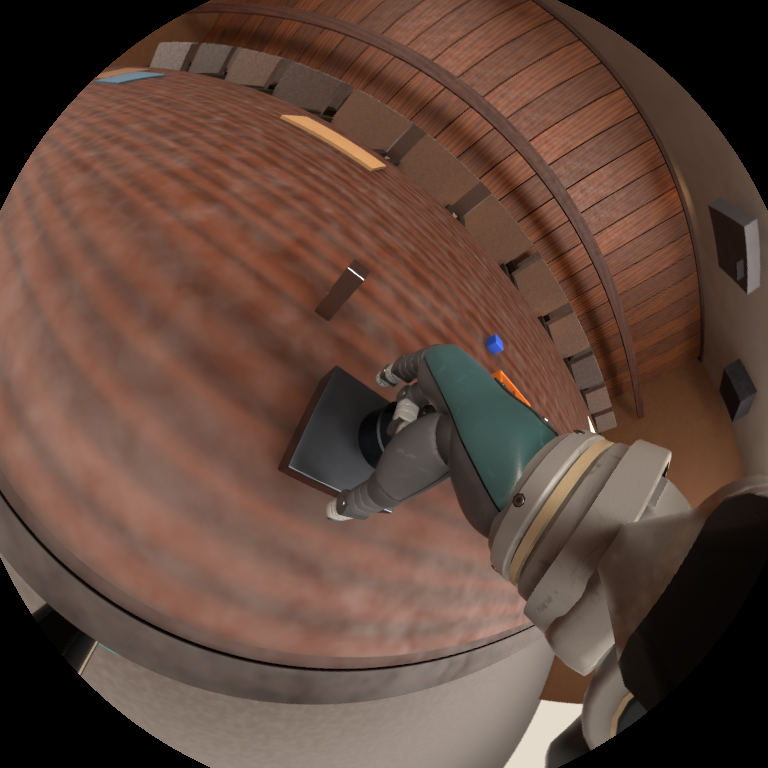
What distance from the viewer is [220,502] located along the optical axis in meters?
0.142

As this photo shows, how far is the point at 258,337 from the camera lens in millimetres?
207

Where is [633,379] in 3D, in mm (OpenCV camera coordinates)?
(3163, -57, 2109)

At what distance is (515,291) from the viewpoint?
37.75 inches

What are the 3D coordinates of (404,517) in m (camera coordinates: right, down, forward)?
(0.021, 0.135, 0.232)

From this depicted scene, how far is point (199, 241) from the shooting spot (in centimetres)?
19.1

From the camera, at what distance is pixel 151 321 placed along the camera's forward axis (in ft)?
0.473

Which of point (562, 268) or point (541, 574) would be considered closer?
point (541, 574)

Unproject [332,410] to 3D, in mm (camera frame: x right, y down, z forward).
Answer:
(-40, 20, 193)

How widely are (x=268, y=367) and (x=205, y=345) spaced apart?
0.060 m

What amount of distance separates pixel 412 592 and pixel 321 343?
0.277 metres

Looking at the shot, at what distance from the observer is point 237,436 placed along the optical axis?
0.168 meters

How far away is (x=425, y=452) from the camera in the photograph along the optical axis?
96 mm

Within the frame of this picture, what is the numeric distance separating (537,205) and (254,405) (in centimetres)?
281.5

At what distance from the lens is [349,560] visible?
0.594ft

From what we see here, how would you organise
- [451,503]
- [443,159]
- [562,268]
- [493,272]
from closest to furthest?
[451,503] < [493,272] < [443,159] < [562,268]

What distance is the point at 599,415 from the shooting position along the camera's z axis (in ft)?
8.243

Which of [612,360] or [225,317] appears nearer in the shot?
[225,317]

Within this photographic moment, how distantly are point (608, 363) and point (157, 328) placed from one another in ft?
14.410

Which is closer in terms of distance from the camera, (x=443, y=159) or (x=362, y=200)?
(x=362, y=200)

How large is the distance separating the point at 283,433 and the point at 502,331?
598 mm

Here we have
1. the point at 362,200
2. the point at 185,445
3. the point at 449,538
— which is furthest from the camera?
the point at 362,200

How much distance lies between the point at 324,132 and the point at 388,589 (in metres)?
1.019
